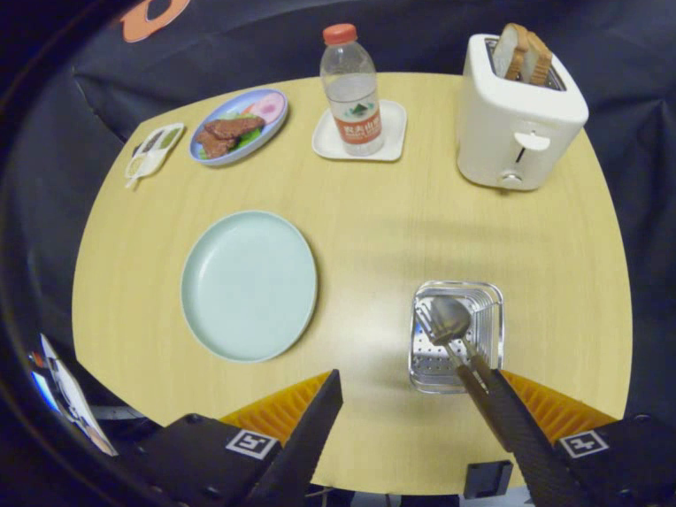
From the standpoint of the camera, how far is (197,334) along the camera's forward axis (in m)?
0.346

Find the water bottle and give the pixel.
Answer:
[352,89]

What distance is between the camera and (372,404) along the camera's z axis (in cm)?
28.5

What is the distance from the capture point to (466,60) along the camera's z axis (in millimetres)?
267

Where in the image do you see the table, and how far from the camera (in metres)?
[375,224], 0.368 metres

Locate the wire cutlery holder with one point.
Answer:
[457, 348]

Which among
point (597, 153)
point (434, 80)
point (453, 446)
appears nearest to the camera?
point (453, 446)

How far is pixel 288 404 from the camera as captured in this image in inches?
4.15

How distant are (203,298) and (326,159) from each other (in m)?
0.302

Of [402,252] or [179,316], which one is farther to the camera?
[179,316]

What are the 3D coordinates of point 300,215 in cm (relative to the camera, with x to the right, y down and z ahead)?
(-5.5, -6.0, 39.9)

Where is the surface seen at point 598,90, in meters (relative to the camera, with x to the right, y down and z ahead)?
(0.597, -0.500, 0.360)

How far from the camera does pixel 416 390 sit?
28.1 cm

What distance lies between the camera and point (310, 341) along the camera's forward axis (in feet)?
1.087

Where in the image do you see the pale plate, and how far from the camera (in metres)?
(249,285), 0.373 metres

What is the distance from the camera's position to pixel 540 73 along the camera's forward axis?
197mm

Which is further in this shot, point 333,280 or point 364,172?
point 364,172

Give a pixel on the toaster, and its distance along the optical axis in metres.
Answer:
(518, 117), 0.204 metres

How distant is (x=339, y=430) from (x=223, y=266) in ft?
0.952

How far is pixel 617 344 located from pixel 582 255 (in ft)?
0.527

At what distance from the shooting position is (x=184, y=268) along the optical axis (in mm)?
382

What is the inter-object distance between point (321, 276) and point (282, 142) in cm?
28.8
